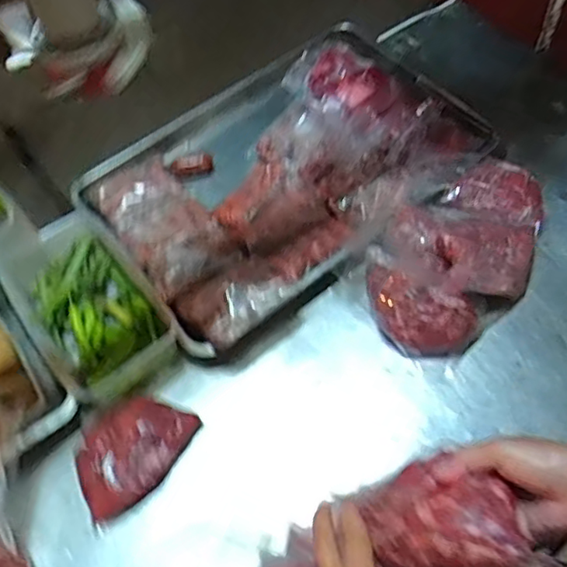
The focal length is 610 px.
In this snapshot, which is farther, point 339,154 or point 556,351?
point 339,154

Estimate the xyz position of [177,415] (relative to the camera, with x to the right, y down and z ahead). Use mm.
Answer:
(-133, 165, 758)

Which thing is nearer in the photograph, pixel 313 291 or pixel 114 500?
pixel 114 500

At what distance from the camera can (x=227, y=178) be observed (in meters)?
0.97

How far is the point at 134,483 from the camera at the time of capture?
0.71 metres

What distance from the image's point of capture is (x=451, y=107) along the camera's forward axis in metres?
0.95

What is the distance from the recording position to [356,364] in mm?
801

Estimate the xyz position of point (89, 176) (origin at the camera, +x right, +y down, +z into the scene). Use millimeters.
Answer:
(-296, -163, 925)

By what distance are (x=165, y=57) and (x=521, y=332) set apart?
1.37 metres

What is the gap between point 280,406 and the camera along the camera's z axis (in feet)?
2.62

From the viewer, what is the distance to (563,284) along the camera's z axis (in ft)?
2.72

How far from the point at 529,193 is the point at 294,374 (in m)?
0.42

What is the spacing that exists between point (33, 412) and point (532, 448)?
0.58m

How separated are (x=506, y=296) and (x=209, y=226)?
16.49 inches

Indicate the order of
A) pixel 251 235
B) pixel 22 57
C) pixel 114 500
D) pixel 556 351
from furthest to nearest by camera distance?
pixel 251 235 → pixel 556 351 → pixel 114 500 → pixel 22 57

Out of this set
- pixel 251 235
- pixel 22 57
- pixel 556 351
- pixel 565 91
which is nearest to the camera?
pixel 22 57

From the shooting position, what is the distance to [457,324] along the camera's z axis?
0.77 meters

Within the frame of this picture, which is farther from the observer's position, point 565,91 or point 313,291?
point 565,91

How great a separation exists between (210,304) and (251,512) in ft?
0.85

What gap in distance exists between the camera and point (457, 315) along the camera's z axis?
30.30 inches

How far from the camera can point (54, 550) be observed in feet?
2.34

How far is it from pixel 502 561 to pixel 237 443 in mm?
408

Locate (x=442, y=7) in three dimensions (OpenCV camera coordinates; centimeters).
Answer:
(29.5, -51.2, 112.3)
